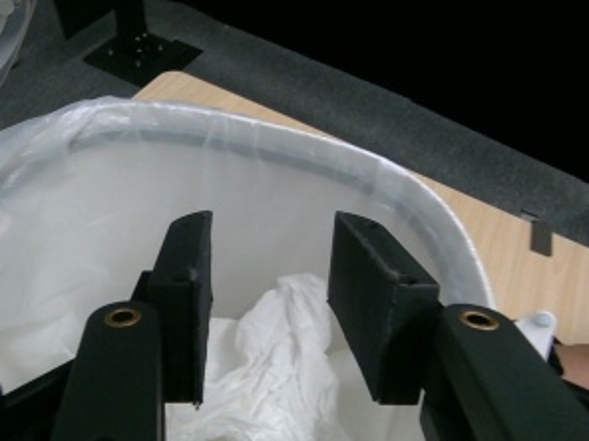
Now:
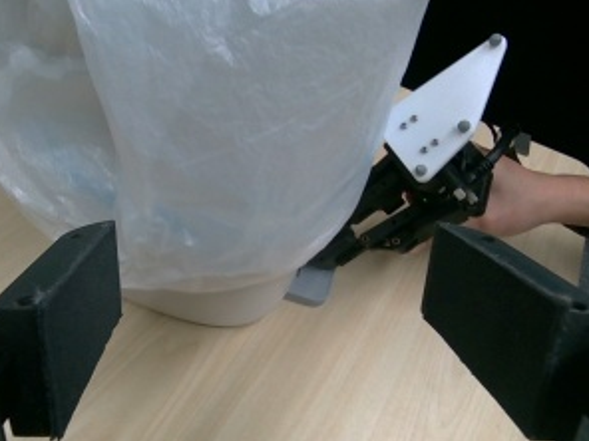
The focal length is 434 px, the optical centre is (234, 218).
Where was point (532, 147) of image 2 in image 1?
[556, 245]
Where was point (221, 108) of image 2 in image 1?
out of view
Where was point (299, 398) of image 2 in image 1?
out of view
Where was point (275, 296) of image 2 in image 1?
out of view
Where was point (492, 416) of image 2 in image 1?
out of view
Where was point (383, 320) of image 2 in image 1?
out of view
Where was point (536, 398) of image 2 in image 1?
on the gripper
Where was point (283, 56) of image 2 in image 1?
out of view
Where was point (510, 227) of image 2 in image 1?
hidden
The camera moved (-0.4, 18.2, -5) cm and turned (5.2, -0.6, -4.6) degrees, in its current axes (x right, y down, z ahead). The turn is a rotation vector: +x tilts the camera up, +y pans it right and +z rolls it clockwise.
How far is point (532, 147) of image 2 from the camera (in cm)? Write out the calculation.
Same point in image 1: (556, 245)
Lens distortion: small
Corrected for the turn = (556, 245) rotated by (-5.2, 0.6, 4.6) degrees = (562, 312)
Parallax in y = 312 − 147 = 165 px
Pixels from centre = 312 − 218 = 94 px
Depth = (focal length × move down − pixels from centre × move ahead) ÷ parallax = (434 × 18.2 − 94 × (-5)) ÷ 165 = (7898.8 − (-470)) ÷ 165 = 8368.8 ÷ 165 = 50.7 cm
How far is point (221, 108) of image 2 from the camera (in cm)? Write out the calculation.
Same point in image 1: out of view, so can't triangulate
Depth by eye ≈ 14.9 cm
